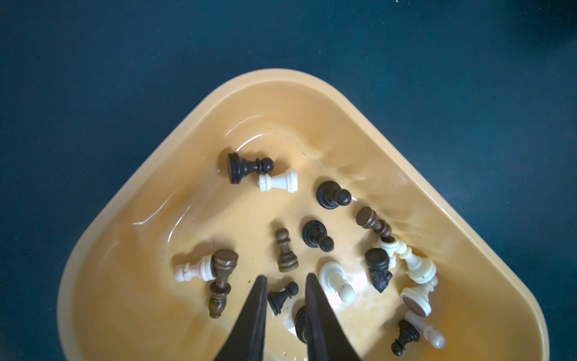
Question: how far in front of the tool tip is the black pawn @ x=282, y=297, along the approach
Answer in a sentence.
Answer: The fingertips would come level with the black pawn @ x=282, y=297 after a forward move of 1.3 in.

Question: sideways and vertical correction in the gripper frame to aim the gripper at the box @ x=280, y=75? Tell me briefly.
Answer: Go 0.1 in left and 3.3 in up.

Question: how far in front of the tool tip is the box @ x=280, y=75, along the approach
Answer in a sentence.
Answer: The fingertips would come level with the box @ x=280, y=75 after a forward move of 1.7 in.

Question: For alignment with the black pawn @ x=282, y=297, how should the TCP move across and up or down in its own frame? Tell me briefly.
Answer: Move 0.1 in left and 2.1 in down.

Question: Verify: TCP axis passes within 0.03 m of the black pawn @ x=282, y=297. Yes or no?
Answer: no

